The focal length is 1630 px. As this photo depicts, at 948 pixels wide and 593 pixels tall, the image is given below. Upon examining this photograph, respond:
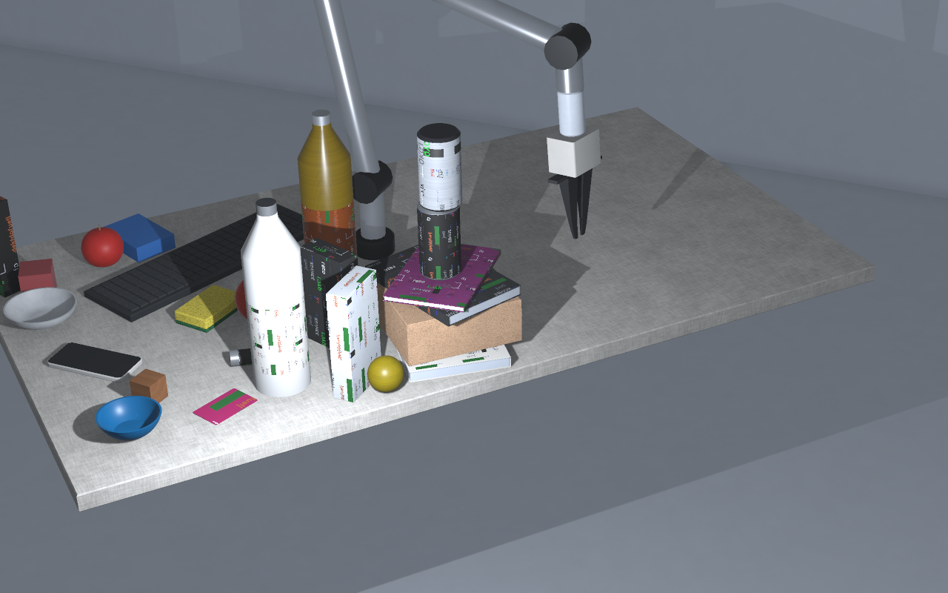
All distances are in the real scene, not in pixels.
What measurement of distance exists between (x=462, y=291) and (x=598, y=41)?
2.98 metres

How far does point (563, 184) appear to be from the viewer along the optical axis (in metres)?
2.63

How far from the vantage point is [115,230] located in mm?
2913

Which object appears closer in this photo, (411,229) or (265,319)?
(265,319)

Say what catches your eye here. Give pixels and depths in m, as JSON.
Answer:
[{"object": "can", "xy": [439, 243], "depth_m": 2.508}, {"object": "phone", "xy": [95, 362], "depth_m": 2.571}]

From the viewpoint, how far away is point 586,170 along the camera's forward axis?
2.62 m

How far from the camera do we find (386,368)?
2.46m

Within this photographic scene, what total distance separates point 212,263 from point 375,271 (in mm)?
487

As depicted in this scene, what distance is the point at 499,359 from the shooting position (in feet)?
8.33

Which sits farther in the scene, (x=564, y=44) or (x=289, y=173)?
(x=289, y=173)

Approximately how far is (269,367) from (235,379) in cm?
9.6

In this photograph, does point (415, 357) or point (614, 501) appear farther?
point (614, 501)

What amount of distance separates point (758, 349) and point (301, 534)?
1382mm

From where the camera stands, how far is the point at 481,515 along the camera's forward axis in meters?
3.75

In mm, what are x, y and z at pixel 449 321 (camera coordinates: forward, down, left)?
(2476, 38, 37)

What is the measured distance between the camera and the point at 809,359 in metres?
4.30

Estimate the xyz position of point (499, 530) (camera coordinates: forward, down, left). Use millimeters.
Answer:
(3704, 533, -58)

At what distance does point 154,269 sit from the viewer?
281.5 cm
